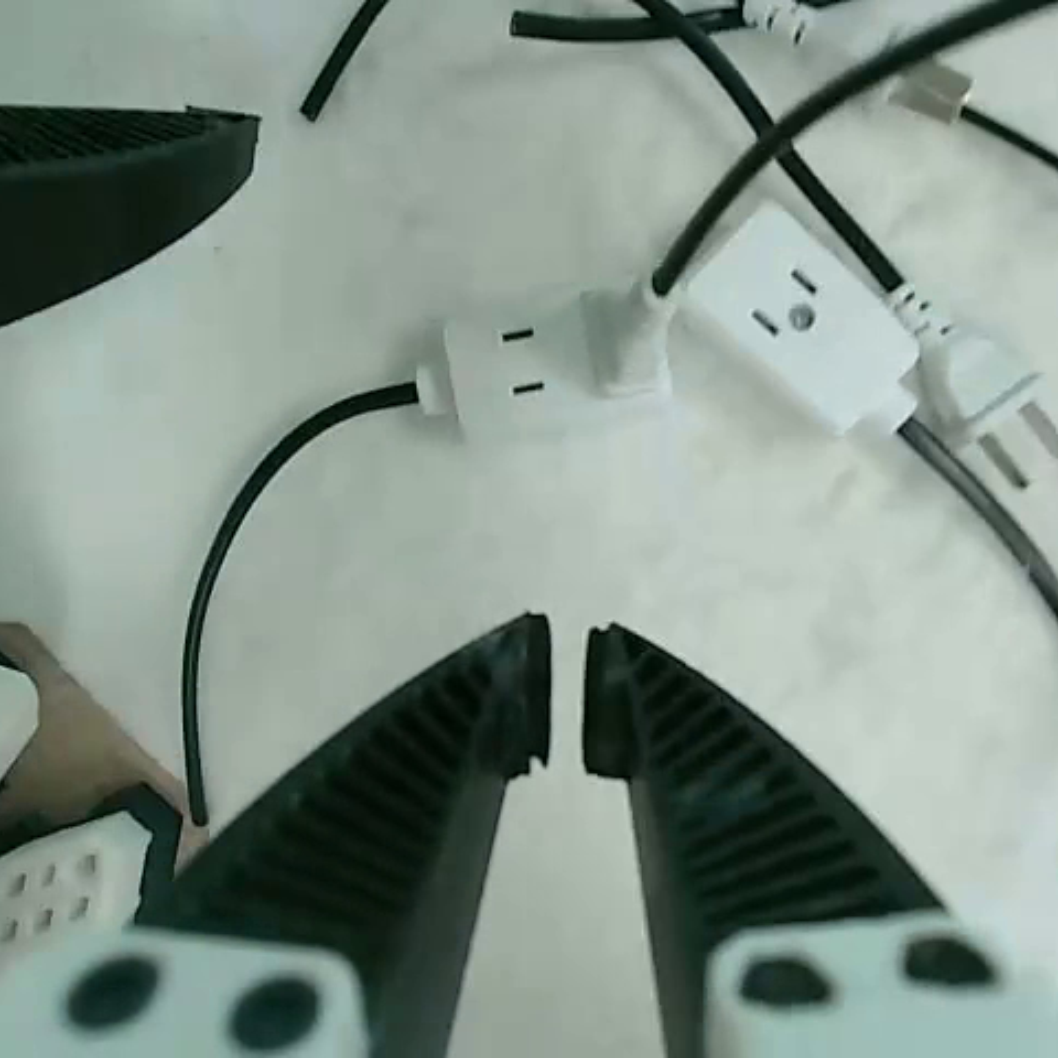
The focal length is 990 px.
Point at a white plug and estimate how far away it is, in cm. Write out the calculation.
Pixel: (776, 296)
Edges: (722, 248), (908, 416)
Apparent size = √((908 − 722)² + (416 − 248)²) = 251 px
Actual size ≈ 5.4 cm
Distance from the camera = focal length × actual size / apparent size = 990 × 5.4 / 251 = 21.3 cm
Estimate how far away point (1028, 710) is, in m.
0.224
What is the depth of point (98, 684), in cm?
23.2
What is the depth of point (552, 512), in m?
0.228
